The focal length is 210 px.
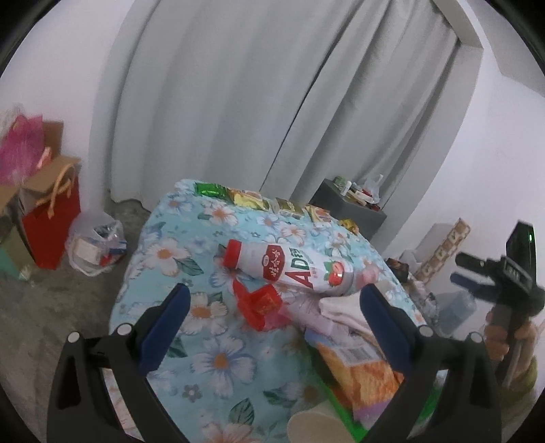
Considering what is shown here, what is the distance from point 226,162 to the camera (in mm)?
1048

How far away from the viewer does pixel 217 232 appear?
13.39 inches

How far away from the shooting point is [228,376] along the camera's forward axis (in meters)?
0.166

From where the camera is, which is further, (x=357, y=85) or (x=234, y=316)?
(x=357, y=85)

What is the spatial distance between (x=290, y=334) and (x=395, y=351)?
0.632 feet

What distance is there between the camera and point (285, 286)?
1.018ft

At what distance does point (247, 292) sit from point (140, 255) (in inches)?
6.26

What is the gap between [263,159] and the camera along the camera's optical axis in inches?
43.97

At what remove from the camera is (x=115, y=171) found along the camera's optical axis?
85.0cm

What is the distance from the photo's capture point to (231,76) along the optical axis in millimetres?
779

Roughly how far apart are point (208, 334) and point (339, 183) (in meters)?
1.381

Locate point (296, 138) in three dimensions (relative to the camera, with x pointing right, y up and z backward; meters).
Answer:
(0.139, 0.511, -1.102)

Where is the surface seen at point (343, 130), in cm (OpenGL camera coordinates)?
(41.4, 57.1, -107.3)

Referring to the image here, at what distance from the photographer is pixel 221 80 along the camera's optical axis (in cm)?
77.9

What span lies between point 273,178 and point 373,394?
3.940ft

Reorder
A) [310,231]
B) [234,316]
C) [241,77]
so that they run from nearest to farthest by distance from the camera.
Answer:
[234,316] < [310,231] < [241,77]

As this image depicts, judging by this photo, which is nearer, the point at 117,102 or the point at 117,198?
the point at 117,102

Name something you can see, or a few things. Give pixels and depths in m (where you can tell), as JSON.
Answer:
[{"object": "red wrapper", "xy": [261, 303], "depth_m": 0.257}, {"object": "plastic bag", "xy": [95, 244], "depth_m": 0.603}, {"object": "orange snack bag", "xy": [367, 372], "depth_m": 0.134}, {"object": "paper cup", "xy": [317, 428]}, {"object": "red bag", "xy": [51, 218]}, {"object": "red cap", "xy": [232, 254], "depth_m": 0.274}]
